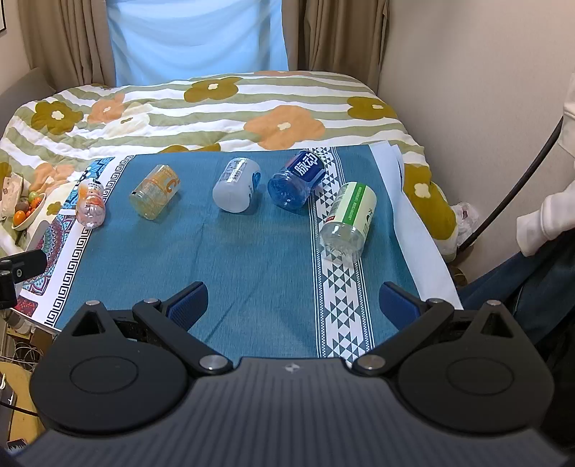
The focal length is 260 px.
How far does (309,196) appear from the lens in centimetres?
45.7

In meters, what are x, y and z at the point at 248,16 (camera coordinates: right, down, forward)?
(-0.249, -1.203, 1.224)

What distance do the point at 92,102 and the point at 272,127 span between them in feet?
3.63

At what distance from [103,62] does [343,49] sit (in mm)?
1495

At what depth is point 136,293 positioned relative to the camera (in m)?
0.33

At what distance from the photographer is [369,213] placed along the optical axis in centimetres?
36.8

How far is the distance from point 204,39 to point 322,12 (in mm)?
715

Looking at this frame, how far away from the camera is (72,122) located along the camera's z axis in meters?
0.95

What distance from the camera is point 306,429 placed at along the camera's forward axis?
1.45 inches

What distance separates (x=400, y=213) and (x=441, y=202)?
0.35m

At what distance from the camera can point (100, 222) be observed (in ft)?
1.29

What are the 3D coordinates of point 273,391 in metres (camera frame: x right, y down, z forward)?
(-0.004, 0.035, 0.047)

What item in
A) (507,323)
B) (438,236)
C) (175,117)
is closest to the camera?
(507,323)

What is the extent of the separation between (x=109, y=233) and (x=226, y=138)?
0.59 metres

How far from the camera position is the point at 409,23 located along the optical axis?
907 millimetres

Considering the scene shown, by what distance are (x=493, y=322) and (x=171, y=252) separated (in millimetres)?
398

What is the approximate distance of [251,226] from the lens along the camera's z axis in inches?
16.25

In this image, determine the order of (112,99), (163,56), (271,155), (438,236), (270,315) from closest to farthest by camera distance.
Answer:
(270,315) < (271,155) < (438,236) < (112,99) < (163,56)

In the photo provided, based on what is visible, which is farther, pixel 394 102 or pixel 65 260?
pixel 394 102

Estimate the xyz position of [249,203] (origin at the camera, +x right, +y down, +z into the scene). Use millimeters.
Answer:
(-63, -27, 409)

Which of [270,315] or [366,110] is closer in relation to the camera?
[270,315]

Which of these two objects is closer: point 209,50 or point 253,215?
point 253,215

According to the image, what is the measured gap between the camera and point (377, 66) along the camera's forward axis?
4.235ft
